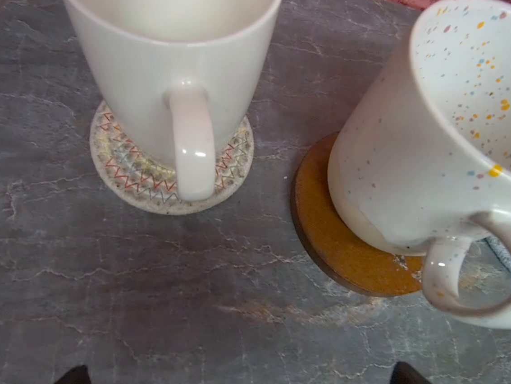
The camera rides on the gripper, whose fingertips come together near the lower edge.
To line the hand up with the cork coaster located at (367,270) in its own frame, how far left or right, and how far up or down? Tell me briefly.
Move 7.6 centimetres right and 2.5 centimetres down.
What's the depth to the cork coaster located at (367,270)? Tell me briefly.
Its depth is about 18.1 centimetres.
